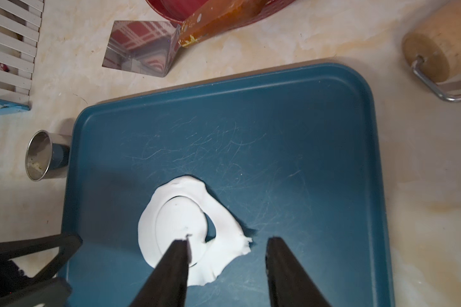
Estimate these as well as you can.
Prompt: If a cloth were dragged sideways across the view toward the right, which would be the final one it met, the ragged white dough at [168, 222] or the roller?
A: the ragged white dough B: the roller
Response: B

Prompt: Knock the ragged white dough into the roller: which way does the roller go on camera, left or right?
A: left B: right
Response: B

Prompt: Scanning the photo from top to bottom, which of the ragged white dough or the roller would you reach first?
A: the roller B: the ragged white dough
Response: A

